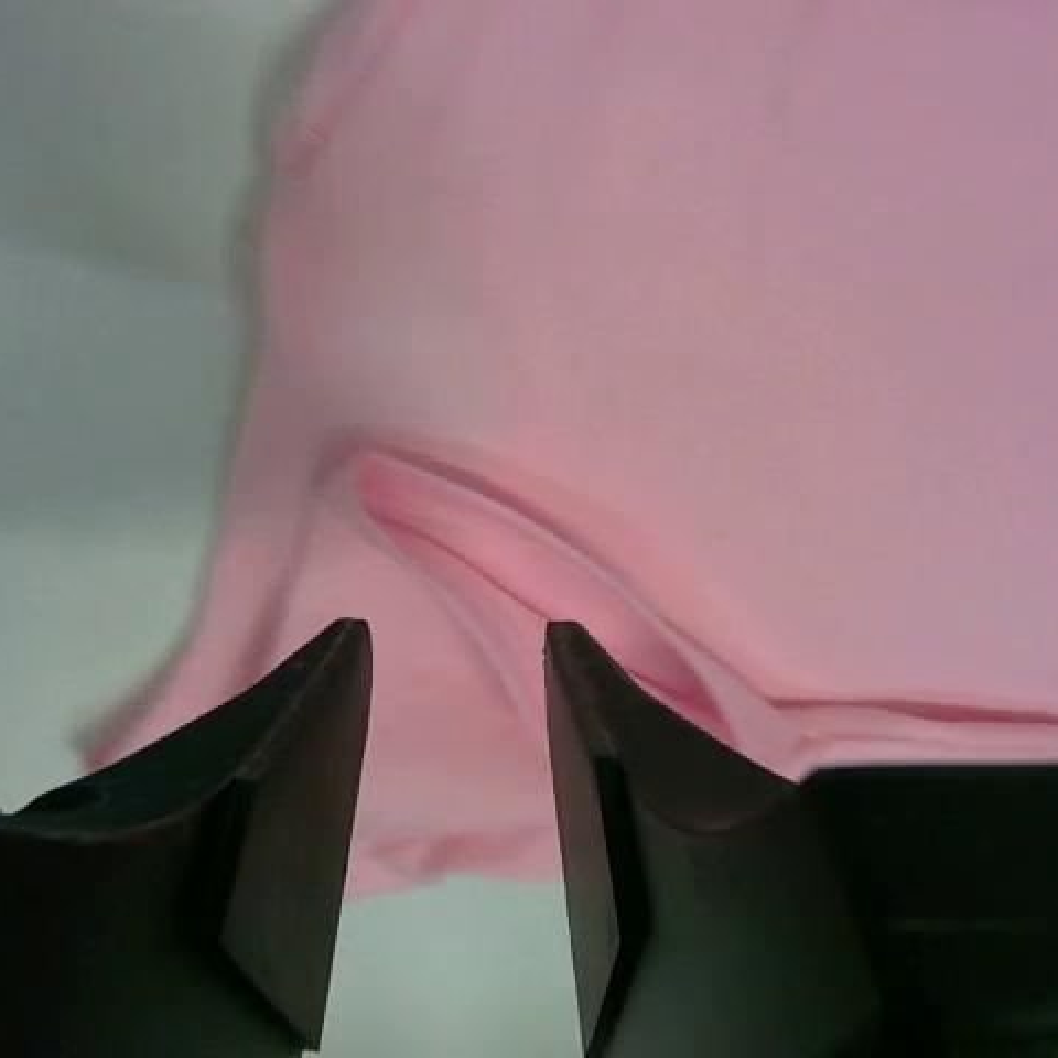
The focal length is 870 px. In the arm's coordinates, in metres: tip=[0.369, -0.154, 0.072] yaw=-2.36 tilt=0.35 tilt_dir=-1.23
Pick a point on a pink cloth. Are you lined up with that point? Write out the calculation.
Pink cloth: at (739, 336)
Spot straight below the gripper: (409, 474)
Error right in the picture ≈ 0.073 m
Error up in the picture ≈ 0.029 m
Picture right, in the arm's axes = (cos(yaw), sin(yaw)) = (cos(-2.36), sin(-2.36)) = (-0.710, -0.704)
Picture up, in the arm's axes = (-sin(yaw), cos(yaw)) = (0.704, -0.710)
Move = error right * picture right + error up * picture up = 0.073 * (-0.710, -0.704) + 0.029 * (0.704, -0.710) = (-0.031, -0.072) m
New position = tip + move = (0.369, -0.154) + (-0.031, -0.072) = (0.338, -0.226) m
Length of the move = sqrt((-0.031)^2 + (-0.072)^2) = 0.078 m
Lined up (within 0.02 m)? 0.078 >= 0.02, so no
